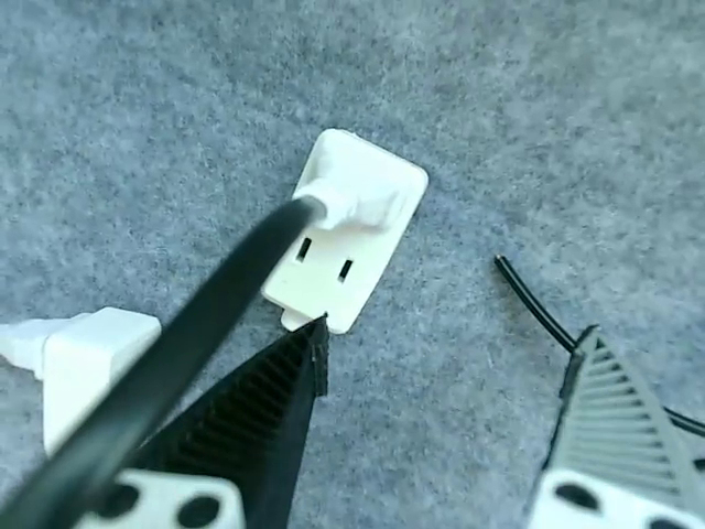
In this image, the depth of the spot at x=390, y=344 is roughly 6.1 in.
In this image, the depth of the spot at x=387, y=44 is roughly 5.6 in.
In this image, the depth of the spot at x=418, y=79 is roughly 5.6 in.
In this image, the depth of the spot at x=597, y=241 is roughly 5.6 in.
